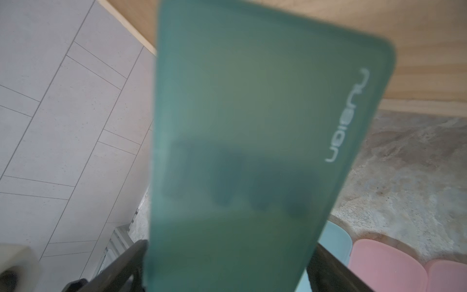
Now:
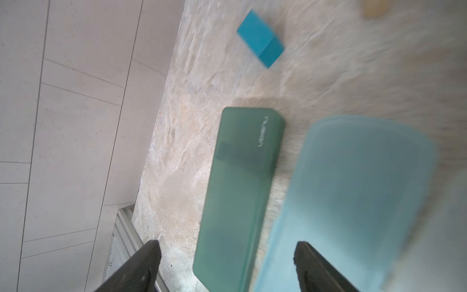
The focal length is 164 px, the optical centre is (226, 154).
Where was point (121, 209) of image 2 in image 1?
[118, 227]
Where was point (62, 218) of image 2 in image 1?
[78, 229]
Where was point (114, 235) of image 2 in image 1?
[107, 248]
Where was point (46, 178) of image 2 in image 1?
[79, 198]
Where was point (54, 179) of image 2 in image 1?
[84, 199]
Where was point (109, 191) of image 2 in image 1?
[113, 211]
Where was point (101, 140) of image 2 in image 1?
[118, 175]
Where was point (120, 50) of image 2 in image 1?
[143, 124]
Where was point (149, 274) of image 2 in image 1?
on the gripper
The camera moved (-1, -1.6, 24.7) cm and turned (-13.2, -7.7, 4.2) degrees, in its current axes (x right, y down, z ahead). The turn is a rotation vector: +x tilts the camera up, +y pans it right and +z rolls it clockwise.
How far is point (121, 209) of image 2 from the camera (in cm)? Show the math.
In image 1: (118, 227)
Lens distortion: small, but non-square pixels can throw off triangulation
Depth: about 45.3 cm
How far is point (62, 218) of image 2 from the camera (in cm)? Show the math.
In image 1: (78, 229)
Lens distortion: small, but non-square pixels can throw off triangulation
Depth: about 37.2 cm
